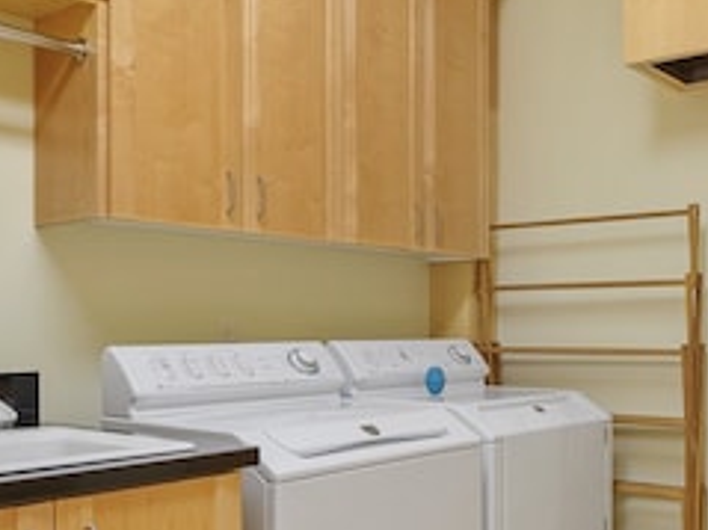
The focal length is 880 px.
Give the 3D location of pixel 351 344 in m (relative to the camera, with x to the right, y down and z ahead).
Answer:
(0.01, 0.25, 2.76)

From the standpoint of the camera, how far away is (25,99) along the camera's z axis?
94.8 inches

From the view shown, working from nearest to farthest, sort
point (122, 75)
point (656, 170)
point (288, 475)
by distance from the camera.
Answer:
point (288, 475)
point (122, 75)
point (656, 170)

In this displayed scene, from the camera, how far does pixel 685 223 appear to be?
2.82m

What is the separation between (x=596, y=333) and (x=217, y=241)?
1310 mm

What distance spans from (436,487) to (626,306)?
1.21 m

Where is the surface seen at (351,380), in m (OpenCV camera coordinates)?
(0.01, 0.35, 2.66)

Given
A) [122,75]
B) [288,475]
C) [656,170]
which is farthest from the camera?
[656,170]

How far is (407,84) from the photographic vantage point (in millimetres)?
2905

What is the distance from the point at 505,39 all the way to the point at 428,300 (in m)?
1.04

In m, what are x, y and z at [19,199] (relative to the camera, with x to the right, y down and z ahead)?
(-0.78, -0.15, 2.38)

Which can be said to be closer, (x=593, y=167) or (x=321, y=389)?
(x=321, y=389)

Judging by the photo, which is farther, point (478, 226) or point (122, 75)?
point (478, 226)

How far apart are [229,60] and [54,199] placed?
55cm

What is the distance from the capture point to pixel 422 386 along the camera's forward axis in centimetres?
282

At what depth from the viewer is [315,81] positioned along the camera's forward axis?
2.63 metres

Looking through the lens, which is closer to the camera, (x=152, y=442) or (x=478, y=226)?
(x=152, y=442)

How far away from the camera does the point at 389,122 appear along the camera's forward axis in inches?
112

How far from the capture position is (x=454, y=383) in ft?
9.67

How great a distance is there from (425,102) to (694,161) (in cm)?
92

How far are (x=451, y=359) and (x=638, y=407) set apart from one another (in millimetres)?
673

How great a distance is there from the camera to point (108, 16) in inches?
87.6

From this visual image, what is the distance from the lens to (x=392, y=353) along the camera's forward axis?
283cm
